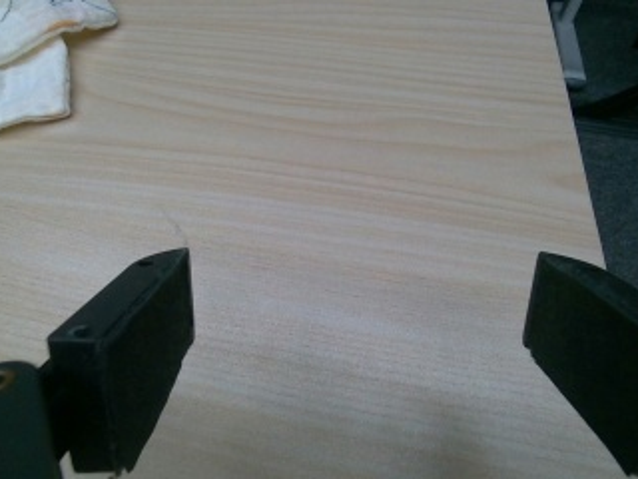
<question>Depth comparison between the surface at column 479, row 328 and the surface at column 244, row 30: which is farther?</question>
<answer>The surface at column 244, row 30 is the more distant one.</answer>
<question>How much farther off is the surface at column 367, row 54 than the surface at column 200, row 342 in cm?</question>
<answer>Approximately 9.0cm.</answer>
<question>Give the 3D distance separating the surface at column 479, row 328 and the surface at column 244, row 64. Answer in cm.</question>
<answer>Looks like 16.4cm.</answer>
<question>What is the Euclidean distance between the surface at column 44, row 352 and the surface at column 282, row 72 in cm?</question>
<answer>It's about 15.5cm.</answer>
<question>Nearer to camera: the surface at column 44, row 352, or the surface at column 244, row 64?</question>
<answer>The surface at column 44, row 352, I think.</answer>
